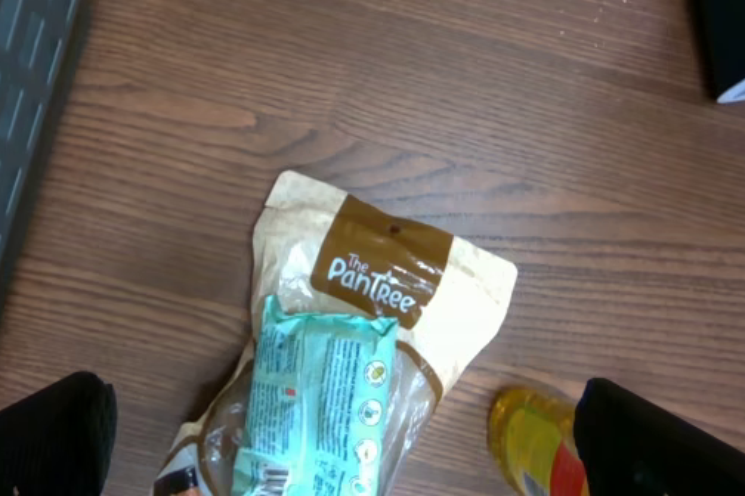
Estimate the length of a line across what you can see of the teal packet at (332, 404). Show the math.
Real size ≈ 7.0 cm
Edges: (250, 395), (386, 411)
Size in pixels = √((386 - 250)² + (411 - 395)²) = 137 px
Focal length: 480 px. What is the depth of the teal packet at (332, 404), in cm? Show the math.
Distance = focal length × real size / size in pixels = 480 × 7.0 / 137 = 24.5 cm
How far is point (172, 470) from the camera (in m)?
0.264
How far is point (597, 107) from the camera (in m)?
0.322
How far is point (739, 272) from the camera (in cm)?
32.2
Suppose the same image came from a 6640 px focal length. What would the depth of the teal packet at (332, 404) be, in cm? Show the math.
Distance = focal length × real size / size in pixels = 6640 × 7.0 / 137 = 339.3 cm
